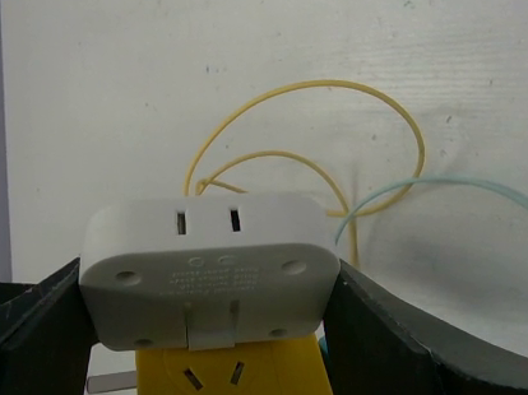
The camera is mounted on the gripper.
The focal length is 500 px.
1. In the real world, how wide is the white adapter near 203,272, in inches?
That'd be about 2.5 in.
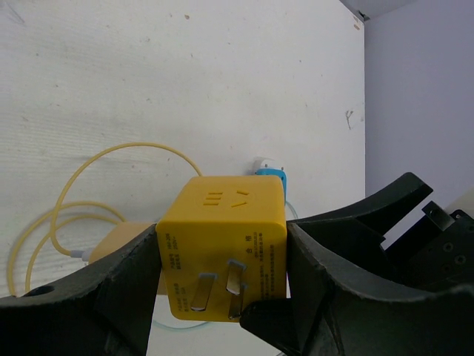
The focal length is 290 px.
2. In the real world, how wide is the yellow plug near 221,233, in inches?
That'd be about 2.2 in.
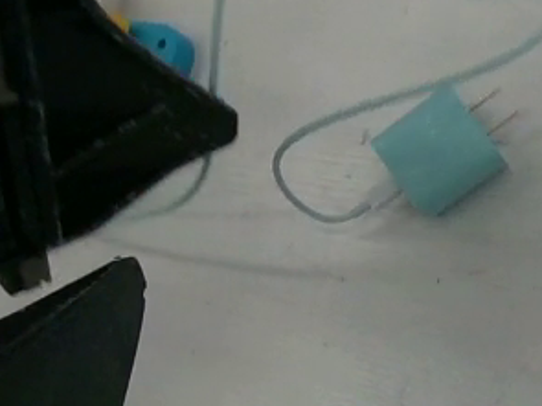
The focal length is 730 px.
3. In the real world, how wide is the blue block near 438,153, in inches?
That'd be about 1.7 in.
